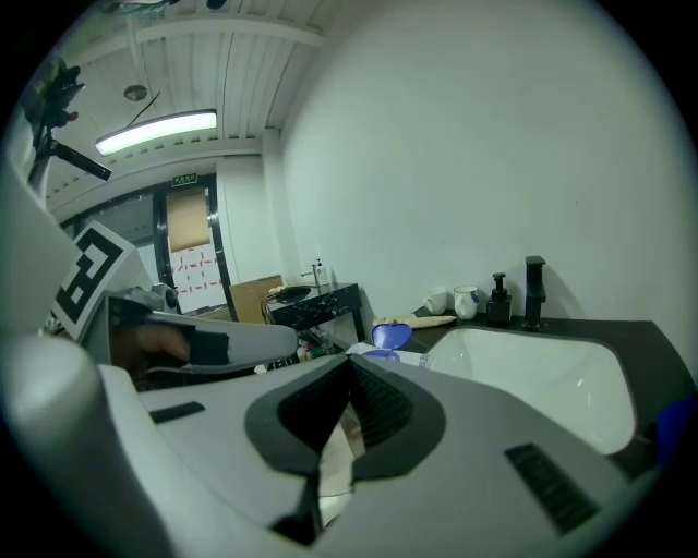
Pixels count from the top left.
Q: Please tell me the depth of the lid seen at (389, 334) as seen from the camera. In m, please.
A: Approx. 0.40 m.
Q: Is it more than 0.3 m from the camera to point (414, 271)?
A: Yes.
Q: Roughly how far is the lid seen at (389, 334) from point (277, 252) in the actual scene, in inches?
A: Approx. 66 in.
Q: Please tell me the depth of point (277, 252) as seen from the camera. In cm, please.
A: Approx. 177 cm.
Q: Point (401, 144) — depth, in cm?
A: Approx. 53 cm.
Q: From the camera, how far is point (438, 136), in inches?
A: Approx. 16 in.
